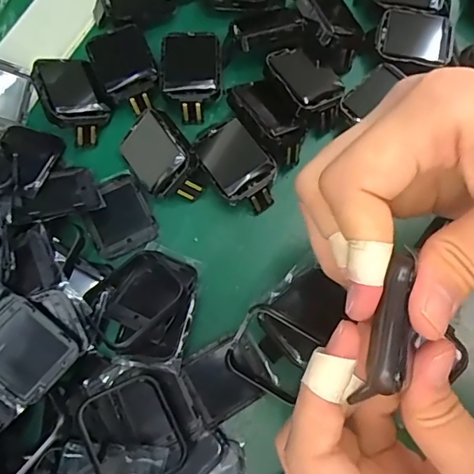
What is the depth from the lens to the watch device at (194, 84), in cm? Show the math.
Edge pixels: (190, 33), (190, 124)
Actual size across the line of sight ≈ 5.0 cm
Apparent size = 124 - 33 = 91 px
Focal length ≈ 480 px
Distance = focal length · actual size / apparent size = 480 · 5.0 / 91 = 26.4 cm
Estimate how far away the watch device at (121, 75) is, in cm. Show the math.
Edge pixels: (109, 32), (139, 115)
Actual size across the line of sight ≈ 4.8 cm
Apparent size = √((139 - 109)² + (115 - 32)²) = 88 px
Distance = focal length · actual size / apparent size = 480 · 4.8 / 88 = 26.2 cm
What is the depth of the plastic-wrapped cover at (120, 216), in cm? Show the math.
Edge pixels: (100, 183), (133, 252)
Actual size across the line of sight ≈ 3.9 cm
Apparent size = √((133 - 100)² + (252 - 183)²) = 76 px
Distance = focal length · actual size / apparent size = 480 · 3.9 / 76 = 24.6 cm
